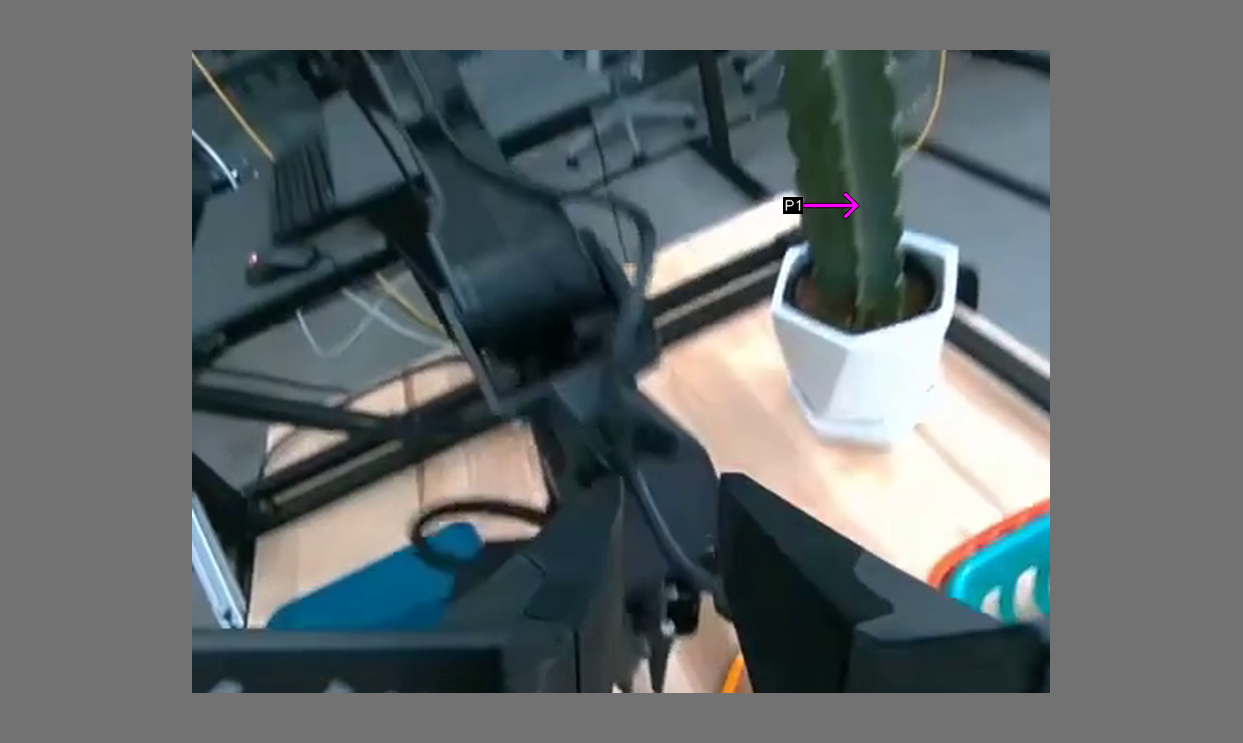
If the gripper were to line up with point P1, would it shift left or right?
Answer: Right
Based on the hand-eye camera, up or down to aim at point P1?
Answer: Up
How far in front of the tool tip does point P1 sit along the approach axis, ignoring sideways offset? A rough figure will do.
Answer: 0.33 meters
